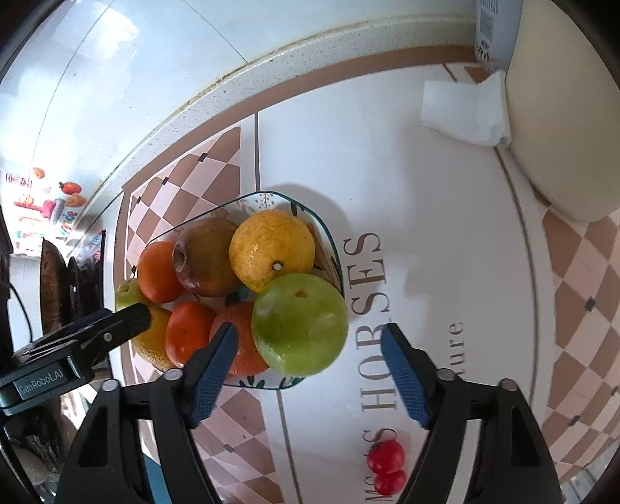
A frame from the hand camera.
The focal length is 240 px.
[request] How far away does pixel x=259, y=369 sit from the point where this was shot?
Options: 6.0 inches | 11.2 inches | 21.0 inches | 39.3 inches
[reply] 6.0 inches
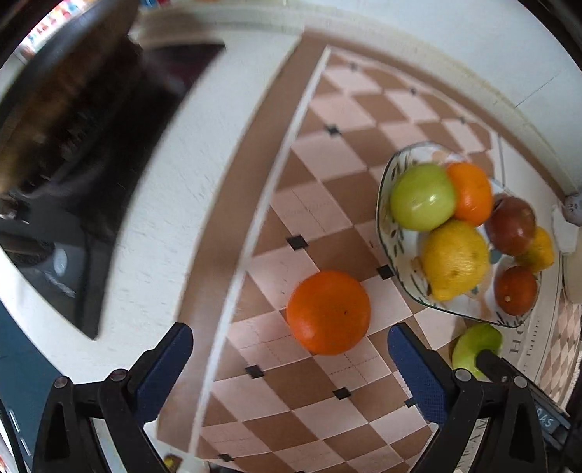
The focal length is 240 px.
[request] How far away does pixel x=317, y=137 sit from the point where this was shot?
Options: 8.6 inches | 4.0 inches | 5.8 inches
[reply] 8.6 inches
